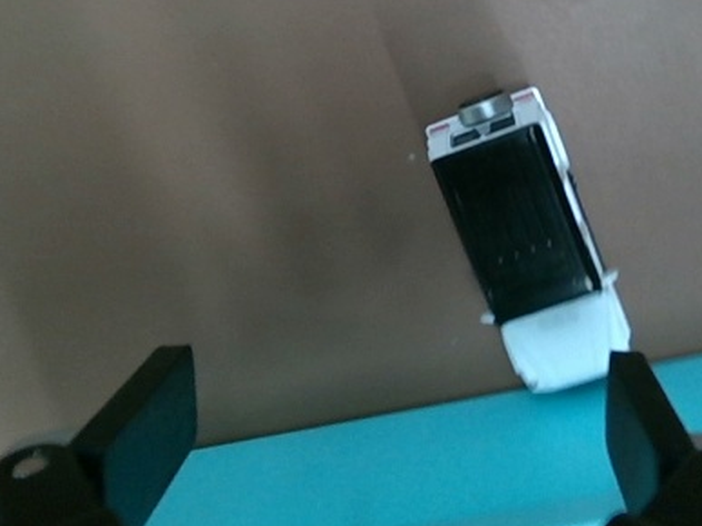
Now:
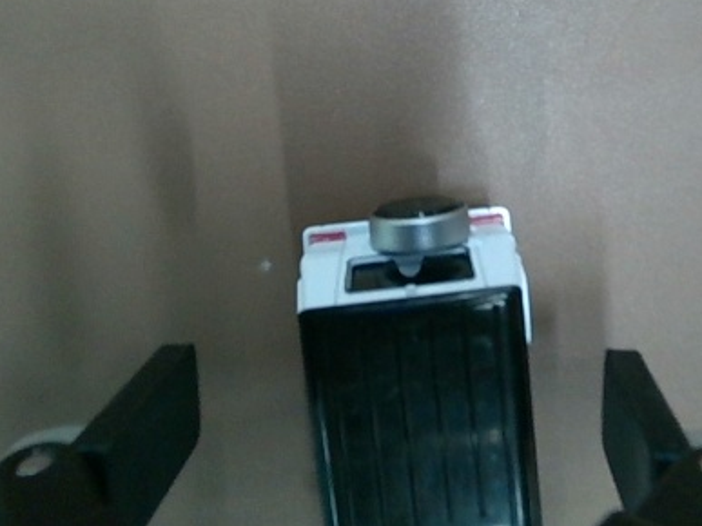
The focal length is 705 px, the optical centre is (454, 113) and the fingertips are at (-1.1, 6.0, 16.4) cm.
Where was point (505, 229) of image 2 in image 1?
[535, 100]
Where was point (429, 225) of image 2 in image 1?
[488, 104]
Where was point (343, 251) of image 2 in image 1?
[448, 130]
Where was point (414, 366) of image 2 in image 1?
[494, 174]
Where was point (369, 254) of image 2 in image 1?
[461, 129]
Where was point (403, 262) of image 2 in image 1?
[480, 128]
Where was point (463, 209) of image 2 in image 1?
[507, 92]
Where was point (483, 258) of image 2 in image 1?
[520, 114]
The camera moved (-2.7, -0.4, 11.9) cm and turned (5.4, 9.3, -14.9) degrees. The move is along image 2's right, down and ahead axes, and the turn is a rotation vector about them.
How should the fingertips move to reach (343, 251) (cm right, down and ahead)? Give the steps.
In image 1: (448, 130)
Lens distortion: small
With the camera's turn undone = (448, 130) rotated by (-5.4, -9.3, 14.9) degrees = (320, 180)
Shift in y = 180 - 251 = -71 px
Pixels from centre = 180 - 113 = 67 px
Depth = (focal length * move down - pixels from centre * move ahead) / shift = (705 * (-0.4) - 67 * 11.9) / (-71) = (-282 - 797.3) / (-71) = -1079.3 / (-71) = 15.2 cm
Right of the camera = (x - centre x) * depth / focal length = (343 - 454) * 15.2 / 705 = -2.4 cm
Down from the camera = (y - centre y) * depth / focal length = (251 - 113) * 15.2 / 705 = 3.0 cm
Offset = (right, down, depth) - fingertips = (-2.4, 3.0, 15.2) - (-1.1, 6.0, 16.4) = (-1.3, -3.0, -1.2) cm
Between the fingers? no
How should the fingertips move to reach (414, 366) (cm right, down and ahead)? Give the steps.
In image 1: (494, 174)
Lens distortion: small
With the camera's turn undone = (494, 174) rotated by (-5.4, -9.3, 14.9) degrees = (354, 235)
Shift in y = 235 - 366 = -131 px
Pixels from centre = 235 - 113 = 122 px
Depth = (focal length * move down - pixels from centre * move ahead) / shift = (705 * (-0.4) - 122 * 11.9) / (-131) = (-282 - 1451.8) / (-131) = -1733.8 / (-131) = 13.2 cm
Right of the camera = (x - centre x) * depth / focal length = (414 - 454) * 13.2 / 705 = -0.7 cm
Down from the camera = (y - centre y) * depth / focal length = (366 - 113) * 13.2 / 705 = 4.7 cm
Offset = (right, down, depth) - fingertips = (-0.7, 4.7, 13.2) - (-1.1, 6.0, 16.4) = (0.4, -1.3, -3.2) cm
Between the fingers? maybe
